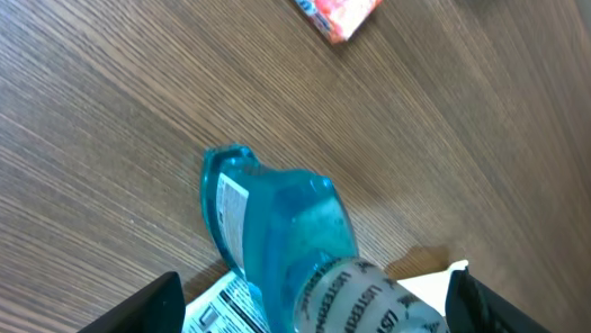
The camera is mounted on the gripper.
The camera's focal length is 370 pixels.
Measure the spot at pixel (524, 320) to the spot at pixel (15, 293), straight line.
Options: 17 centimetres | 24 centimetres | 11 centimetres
24 centimetres
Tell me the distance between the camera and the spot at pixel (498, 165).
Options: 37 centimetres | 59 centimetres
37 centimetres
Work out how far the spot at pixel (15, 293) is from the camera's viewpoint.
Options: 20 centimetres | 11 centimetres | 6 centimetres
20 centimetres
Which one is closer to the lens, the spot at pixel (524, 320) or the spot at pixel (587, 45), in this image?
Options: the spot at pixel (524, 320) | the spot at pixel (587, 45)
the spot at pixel (524, 320)
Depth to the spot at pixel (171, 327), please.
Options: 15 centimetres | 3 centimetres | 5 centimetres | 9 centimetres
9 centimetres
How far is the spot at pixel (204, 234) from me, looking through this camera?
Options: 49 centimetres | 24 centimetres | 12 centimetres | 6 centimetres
24 centimetres
